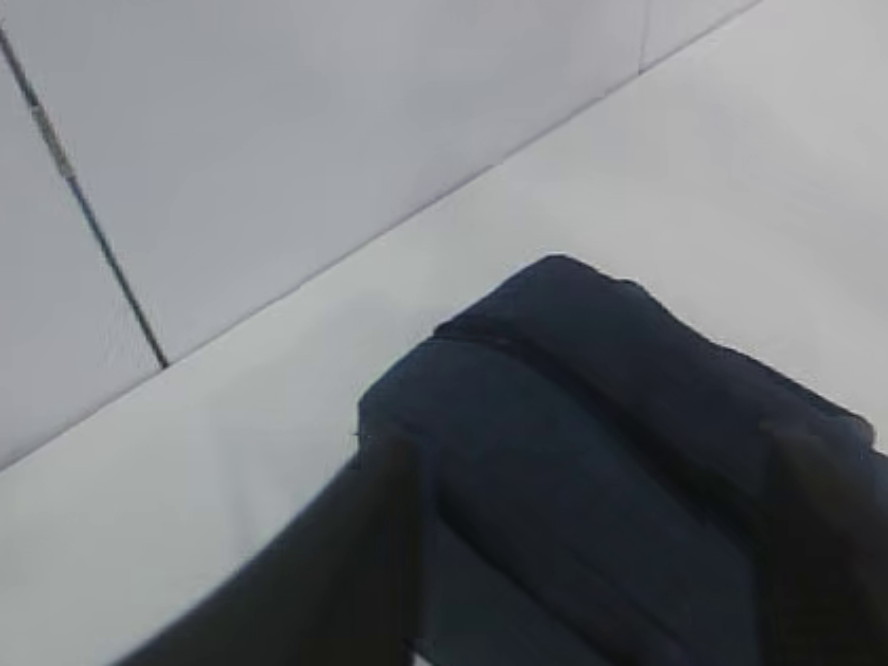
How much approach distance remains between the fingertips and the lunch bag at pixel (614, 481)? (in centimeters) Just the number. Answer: 21.1
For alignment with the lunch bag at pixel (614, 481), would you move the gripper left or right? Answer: right
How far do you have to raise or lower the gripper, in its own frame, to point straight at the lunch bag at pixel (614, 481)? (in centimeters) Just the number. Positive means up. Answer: -13.8
